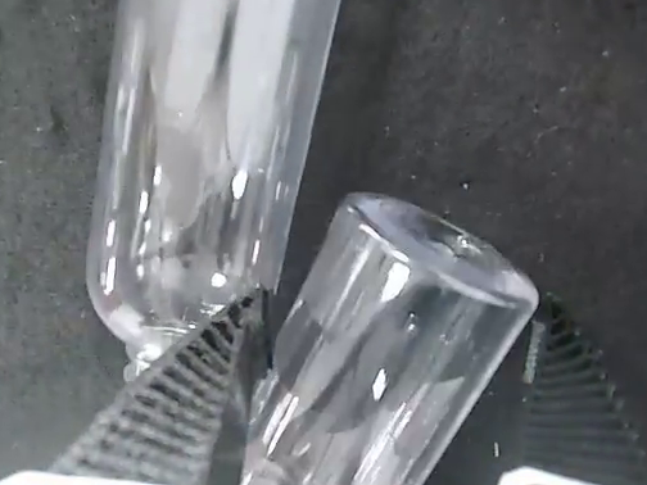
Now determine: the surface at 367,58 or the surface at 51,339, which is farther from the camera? The farther one is the surface at 51,339.
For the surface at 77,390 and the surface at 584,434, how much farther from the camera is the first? The gap is 0.087 m.
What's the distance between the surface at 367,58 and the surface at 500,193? About 0.043 m, straight-line.
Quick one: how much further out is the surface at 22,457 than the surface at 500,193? 0.063 m.
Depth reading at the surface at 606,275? 0.126 m.
